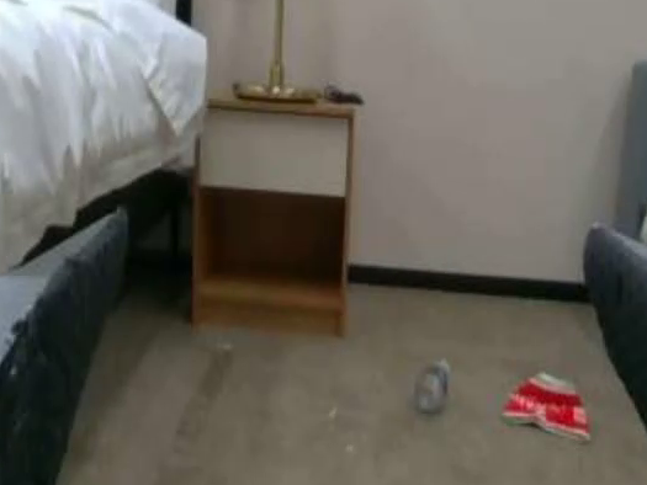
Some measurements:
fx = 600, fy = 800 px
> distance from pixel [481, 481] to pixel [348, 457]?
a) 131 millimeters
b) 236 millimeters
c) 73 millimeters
b)
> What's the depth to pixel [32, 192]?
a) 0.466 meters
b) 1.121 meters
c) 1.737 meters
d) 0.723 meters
d)
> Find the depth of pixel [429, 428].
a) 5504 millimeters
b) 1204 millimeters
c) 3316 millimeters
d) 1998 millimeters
b)
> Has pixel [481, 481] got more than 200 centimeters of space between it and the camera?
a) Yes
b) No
b)
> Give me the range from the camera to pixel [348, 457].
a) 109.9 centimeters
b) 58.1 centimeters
a)
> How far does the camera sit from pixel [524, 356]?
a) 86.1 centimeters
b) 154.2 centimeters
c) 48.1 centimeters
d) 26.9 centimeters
b)
